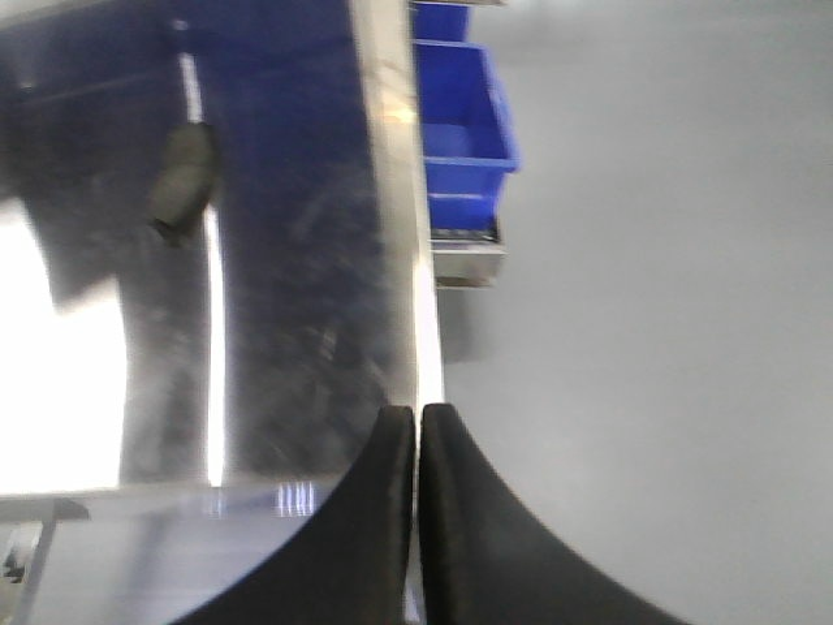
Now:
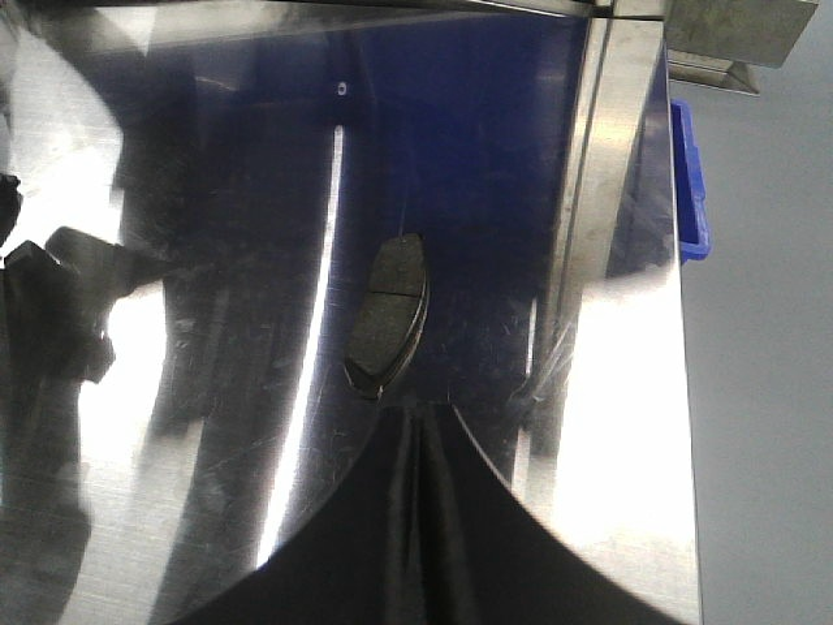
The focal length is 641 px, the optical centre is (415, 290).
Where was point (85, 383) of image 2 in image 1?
out of view
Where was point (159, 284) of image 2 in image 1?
out of view
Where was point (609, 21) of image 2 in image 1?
out of view
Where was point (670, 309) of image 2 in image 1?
[407, 144]
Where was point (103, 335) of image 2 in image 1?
out of view
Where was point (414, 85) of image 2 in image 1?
[194, 20]
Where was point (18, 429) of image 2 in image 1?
out of view
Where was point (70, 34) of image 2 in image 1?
out of view
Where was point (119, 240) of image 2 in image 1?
out of view
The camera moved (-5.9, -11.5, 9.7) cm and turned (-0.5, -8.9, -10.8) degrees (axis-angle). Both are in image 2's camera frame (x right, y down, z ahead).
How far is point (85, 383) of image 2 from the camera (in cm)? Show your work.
In image 1: out of view, so can't triangulate
Depth ~ 35.1 cm
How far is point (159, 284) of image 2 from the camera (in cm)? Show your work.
In image 1: out of view, so can't triangulate
Depth ~ 39.4 cm
